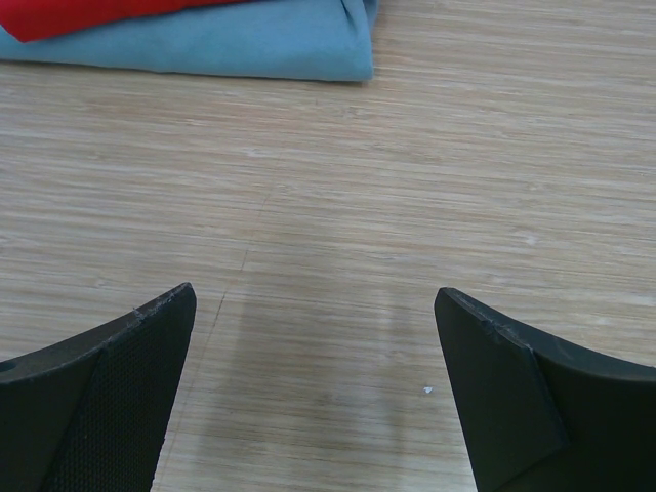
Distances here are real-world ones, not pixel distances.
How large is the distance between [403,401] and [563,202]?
14.1 centimetres

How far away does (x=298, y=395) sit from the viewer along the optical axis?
0.587 feet

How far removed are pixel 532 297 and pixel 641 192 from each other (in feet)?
0.319

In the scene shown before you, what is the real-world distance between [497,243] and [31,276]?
239 mm

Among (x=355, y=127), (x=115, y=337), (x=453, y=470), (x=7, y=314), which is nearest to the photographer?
(x=115, y=337)

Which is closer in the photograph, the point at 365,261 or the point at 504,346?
the point at 504,346

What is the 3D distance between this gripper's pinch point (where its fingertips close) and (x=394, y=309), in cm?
5.9

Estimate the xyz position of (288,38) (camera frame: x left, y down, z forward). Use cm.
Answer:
(2.3, -12.0, 22.9)

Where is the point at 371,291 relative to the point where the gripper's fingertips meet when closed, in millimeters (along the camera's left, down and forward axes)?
(-24, 3, 50)

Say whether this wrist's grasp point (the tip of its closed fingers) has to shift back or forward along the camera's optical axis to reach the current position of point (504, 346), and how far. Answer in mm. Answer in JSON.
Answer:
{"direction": "back", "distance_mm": 51}

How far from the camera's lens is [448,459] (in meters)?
0.169

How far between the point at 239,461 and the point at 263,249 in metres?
0.097

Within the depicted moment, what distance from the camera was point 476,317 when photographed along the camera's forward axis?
11.5cm

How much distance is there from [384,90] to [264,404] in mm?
195

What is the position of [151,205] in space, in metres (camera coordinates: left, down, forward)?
(0.096, -0.023, 0.217)

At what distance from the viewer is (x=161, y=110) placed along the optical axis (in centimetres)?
24.4

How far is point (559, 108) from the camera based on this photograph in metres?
0.249

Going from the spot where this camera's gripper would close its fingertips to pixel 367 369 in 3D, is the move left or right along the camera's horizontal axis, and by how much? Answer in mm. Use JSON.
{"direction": "right", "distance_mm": 21}

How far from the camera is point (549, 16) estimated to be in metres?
0.283

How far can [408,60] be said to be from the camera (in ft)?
0.862

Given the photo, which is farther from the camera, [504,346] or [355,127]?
[355,127]

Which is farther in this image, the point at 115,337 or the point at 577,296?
the point at 577,296

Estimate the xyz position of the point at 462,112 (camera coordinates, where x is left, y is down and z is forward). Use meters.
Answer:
(-0.082, -0.084, 0.246)

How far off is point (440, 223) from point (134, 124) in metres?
0.187

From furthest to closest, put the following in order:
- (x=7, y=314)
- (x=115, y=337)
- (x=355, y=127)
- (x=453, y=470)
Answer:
(x=355, y=127) > (x=7, y=314) > (x=453, y=470) > (x=115, y=337)

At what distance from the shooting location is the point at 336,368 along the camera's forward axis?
18.4 cm

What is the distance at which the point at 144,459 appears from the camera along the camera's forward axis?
0.107 meters
